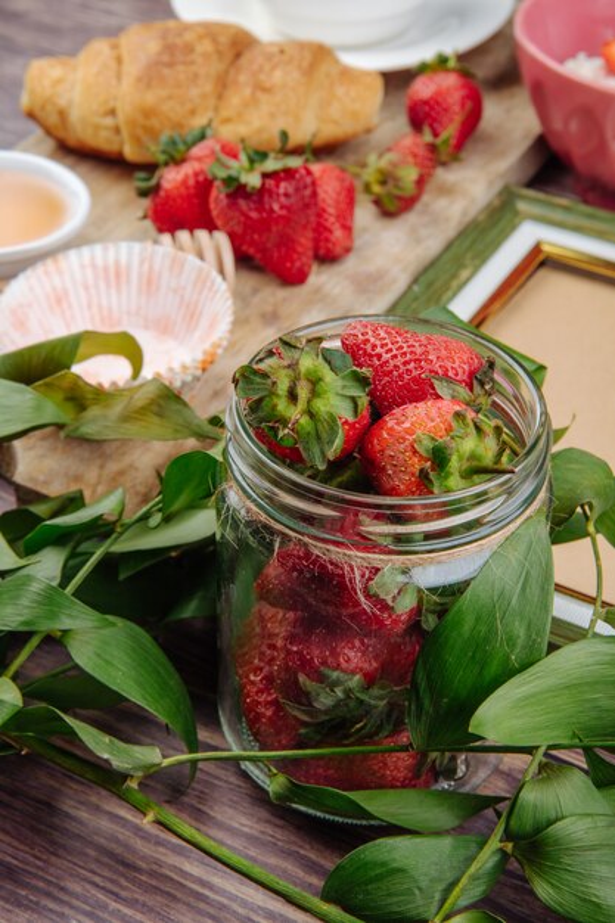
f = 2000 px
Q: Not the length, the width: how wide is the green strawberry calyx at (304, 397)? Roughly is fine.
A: Approx. 0.03 m.
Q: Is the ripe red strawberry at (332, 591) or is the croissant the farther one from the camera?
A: The croissant.
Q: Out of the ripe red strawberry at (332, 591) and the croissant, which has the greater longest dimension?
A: The croissant.
